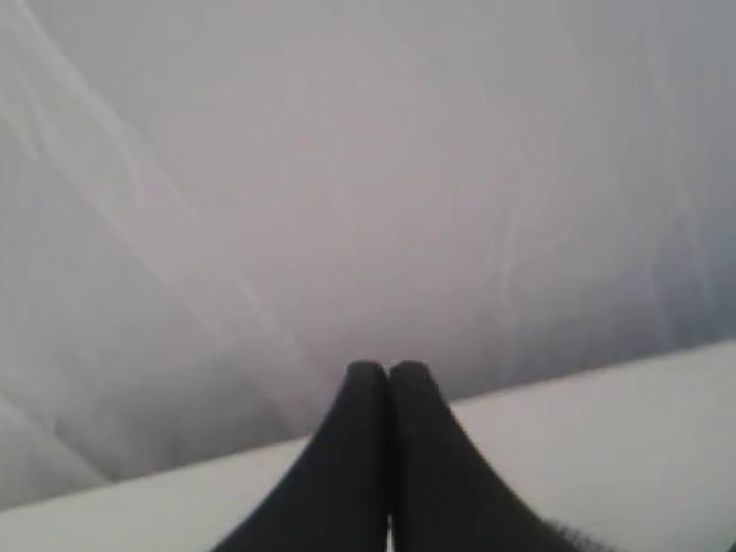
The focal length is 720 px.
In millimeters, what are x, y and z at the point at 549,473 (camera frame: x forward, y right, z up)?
(485, 119, -129)

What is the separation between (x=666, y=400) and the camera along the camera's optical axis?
494mm

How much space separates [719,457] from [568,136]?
8.54 inches

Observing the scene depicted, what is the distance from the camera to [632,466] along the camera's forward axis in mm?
468

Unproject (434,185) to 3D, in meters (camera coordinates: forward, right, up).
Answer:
(0.481, 0.045, 0.061)

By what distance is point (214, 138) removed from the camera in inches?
18.36

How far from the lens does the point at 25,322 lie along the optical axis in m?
0.587

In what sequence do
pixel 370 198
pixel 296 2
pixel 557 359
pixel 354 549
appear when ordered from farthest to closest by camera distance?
pixel 557 359, pixel 370 198, pixel 296 2, pixel 354 549

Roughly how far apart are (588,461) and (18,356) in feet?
1.497

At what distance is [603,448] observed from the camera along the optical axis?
0.484 metres

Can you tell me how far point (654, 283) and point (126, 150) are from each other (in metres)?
0.382

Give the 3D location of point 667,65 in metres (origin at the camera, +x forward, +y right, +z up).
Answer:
(0.418, 0.176, 0.124)

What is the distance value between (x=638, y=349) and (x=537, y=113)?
230 millimetres

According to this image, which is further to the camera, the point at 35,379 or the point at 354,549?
the point at 35,379

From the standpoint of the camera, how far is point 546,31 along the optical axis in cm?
40.8

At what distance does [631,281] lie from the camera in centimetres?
52.8

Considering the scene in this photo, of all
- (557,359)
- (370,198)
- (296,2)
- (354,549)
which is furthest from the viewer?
(557,359)

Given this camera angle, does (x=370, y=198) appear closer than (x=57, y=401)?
Yes

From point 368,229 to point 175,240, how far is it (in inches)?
5.56

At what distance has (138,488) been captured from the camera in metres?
0.615

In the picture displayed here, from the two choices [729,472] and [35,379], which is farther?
[35,379]

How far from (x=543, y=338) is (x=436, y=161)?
18.5 centimetres

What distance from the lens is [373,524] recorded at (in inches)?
3.02
